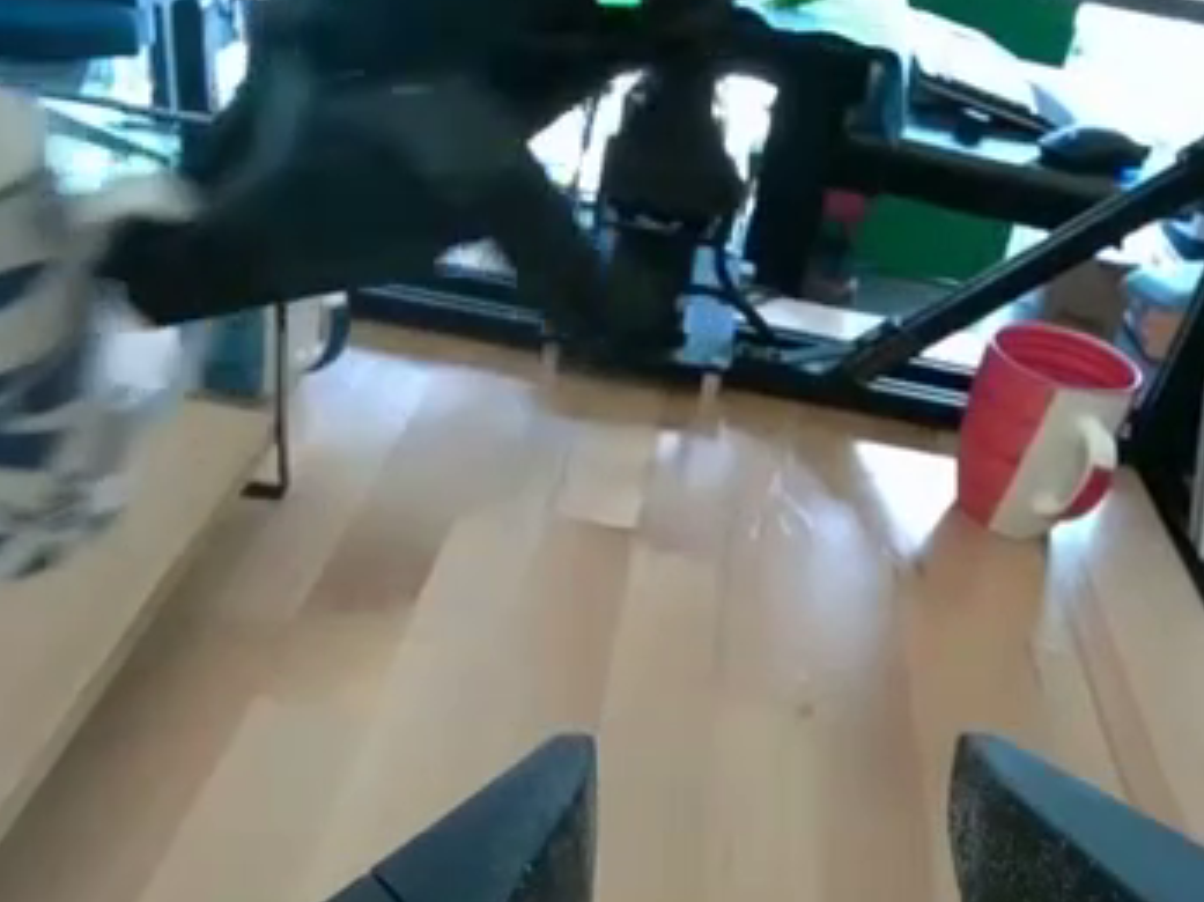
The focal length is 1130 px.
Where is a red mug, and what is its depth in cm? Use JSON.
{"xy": [1060, 379], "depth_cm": 59.9}
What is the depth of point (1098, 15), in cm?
329.9
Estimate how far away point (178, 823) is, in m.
0.40
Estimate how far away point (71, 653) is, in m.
0.40
